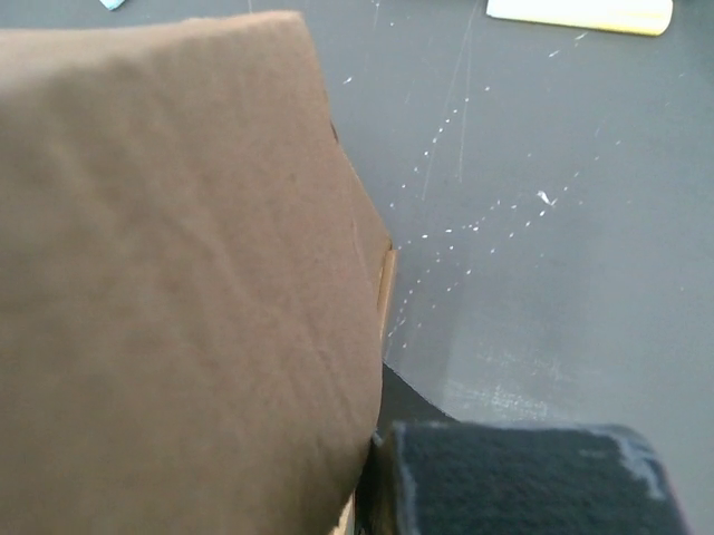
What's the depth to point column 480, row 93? 302 mm
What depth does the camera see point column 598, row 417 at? 256 mm
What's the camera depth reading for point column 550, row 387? 262 mm
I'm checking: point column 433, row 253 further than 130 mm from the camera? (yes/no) yes
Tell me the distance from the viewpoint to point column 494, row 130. 296 mm
